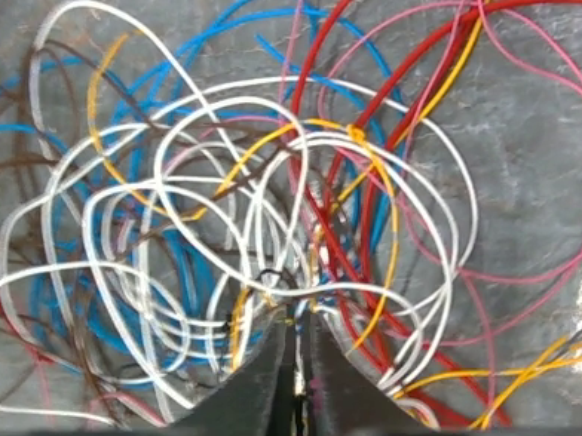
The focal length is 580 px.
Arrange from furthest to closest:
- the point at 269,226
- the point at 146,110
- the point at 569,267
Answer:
the point at 146,110, the point at 269,226, the point at 569,267

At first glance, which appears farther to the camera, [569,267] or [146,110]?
[146,110]

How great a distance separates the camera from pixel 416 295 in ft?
0.711

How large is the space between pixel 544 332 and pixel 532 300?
12 millimetres

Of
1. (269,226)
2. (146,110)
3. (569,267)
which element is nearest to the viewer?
(569,267)

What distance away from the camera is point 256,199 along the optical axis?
228mm

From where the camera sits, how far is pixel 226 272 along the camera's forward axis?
0.224 m

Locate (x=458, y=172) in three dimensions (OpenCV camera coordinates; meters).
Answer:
(0.061, -0.016, 0.211)

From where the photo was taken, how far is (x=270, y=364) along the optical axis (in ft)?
0.342

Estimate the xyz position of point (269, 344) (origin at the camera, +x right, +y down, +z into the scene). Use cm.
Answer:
(-0.4, 2.6, 11.7)

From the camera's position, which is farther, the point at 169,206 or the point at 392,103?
the point at 169,206

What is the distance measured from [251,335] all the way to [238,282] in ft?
0.078

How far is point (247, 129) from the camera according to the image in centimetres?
23.8

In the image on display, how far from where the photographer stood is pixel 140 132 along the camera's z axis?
0.257 metres

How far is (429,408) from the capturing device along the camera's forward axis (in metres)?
0.212

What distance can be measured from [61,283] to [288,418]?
22.5 centimetres

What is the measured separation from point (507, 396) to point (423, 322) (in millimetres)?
42

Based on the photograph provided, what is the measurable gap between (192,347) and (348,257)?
0.082 meters

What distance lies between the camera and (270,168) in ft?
0.746

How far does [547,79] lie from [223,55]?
0.128 metres

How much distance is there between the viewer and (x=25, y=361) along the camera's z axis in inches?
11.52

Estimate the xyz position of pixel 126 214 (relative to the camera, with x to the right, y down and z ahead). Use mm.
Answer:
(-74, -1, 264)

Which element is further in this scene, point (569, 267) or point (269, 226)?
point (269, 226)
